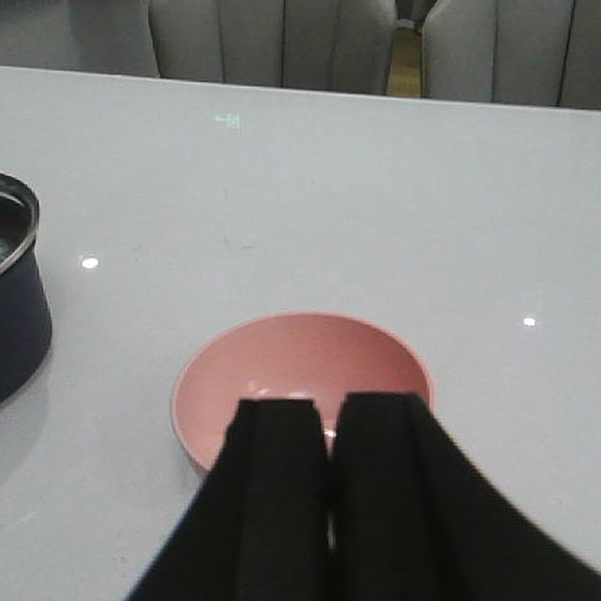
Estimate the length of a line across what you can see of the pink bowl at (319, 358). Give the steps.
Physical size ≈ 13.2 cm
Opposite edges: (171, 408), (412, 354)
Size in the image = √((412 − 171)² + (408 − 354)²) = 247 px
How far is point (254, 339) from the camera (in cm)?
41.6
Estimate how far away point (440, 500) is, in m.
0.080
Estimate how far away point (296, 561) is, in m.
0.074
